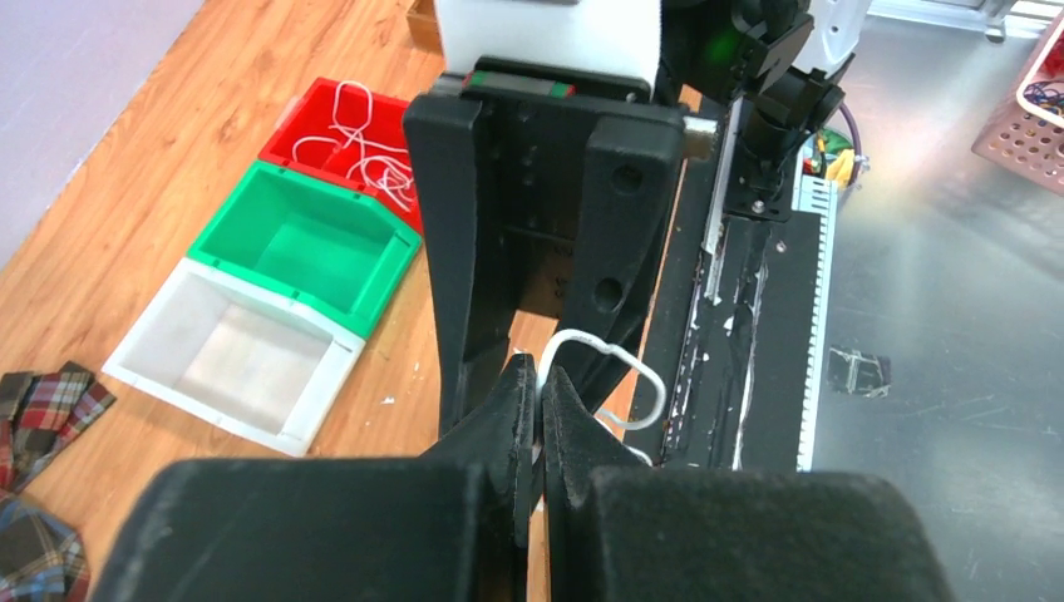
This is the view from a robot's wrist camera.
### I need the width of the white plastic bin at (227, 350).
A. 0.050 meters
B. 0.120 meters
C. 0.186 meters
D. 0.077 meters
B. 0.120 meters

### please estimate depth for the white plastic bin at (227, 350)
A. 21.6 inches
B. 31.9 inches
A. 21.6 inches

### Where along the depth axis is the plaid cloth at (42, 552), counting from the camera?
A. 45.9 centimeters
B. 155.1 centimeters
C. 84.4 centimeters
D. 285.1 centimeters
A. 45.9 centimeters

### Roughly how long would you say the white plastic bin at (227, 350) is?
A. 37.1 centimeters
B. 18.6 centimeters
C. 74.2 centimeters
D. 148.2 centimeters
B. 18.6 centimeters

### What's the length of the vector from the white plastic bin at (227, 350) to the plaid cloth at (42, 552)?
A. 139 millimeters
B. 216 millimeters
B. 216 millimeters

